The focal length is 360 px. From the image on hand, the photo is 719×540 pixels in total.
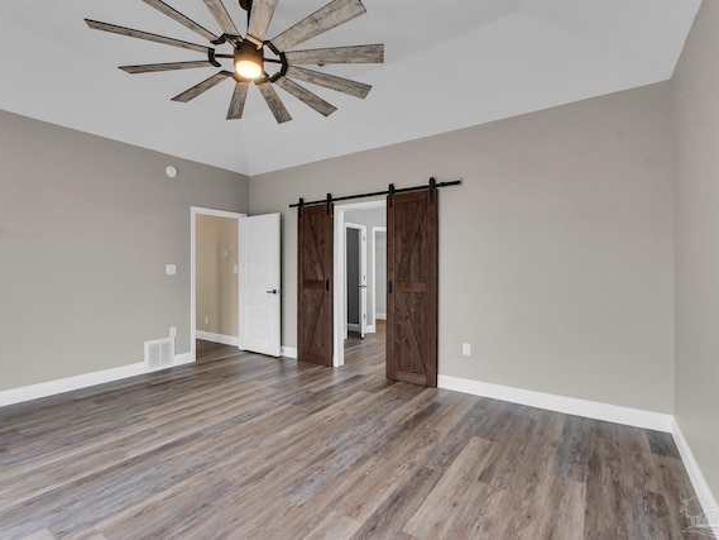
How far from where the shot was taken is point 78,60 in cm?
323

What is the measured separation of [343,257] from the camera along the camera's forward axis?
4956 millimetres

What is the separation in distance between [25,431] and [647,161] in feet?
17.9

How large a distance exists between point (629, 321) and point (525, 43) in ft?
7.94

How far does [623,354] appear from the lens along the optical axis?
3.12 metres

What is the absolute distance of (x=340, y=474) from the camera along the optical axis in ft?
7.60

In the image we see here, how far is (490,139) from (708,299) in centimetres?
230

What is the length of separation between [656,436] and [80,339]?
544cm

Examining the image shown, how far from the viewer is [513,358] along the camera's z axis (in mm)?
3605

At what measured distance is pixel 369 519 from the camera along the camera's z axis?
1.91m

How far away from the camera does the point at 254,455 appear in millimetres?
2526

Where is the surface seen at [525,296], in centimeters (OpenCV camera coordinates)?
(158, 25, 355)

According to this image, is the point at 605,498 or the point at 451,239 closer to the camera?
the point at 605,498

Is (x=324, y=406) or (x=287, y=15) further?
(x=324, y=406)

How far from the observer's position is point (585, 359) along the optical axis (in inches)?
129

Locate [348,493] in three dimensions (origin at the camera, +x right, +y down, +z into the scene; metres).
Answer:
(-0.07, 1.30, 2.12)

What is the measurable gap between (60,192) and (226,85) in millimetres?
2093

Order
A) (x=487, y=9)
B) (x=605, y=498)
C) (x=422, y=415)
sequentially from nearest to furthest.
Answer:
(x=605, y=498), (x=487, y=9), (x=422, y=415)

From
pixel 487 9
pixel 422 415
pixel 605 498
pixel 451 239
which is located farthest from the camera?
pixel 451 239

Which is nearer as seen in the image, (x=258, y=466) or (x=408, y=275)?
(x=258, y=466)

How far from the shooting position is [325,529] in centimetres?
182

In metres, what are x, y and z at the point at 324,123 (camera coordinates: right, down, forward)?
(-0.44, -1.77, 4.39)

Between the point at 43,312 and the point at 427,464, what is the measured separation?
13.0ft
